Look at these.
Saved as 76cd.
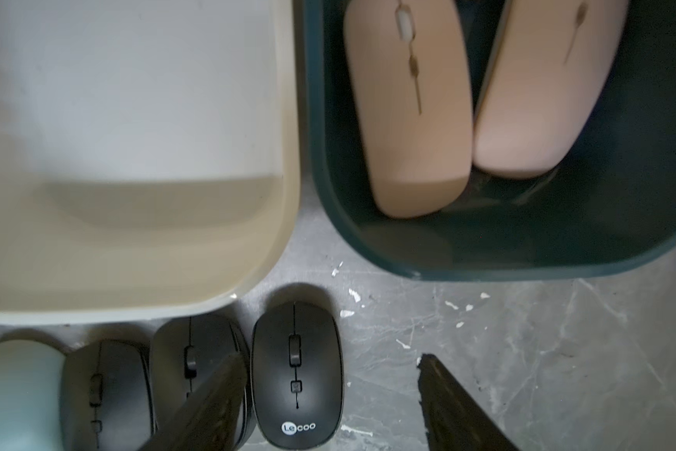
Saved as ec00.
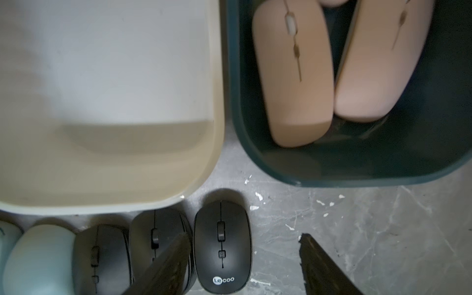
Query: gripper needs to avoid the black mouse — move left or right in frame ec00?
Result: right
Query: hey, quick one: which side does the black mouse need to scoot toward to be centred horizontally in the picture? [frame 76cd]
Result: right
